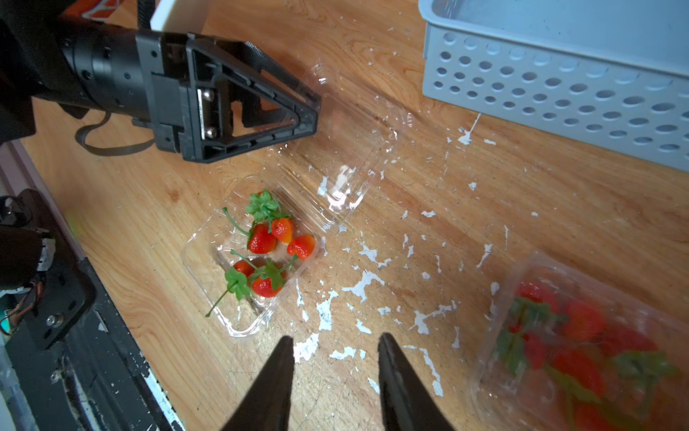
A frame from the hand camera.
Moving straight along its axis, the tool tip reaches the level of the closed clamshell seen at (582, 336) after 5.6 centimeters.
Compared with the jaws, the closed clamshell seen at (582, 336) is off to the right.
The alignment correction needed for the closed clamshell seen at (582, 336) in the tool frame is 17.3 centimeters right and 6.3 centimeters down.
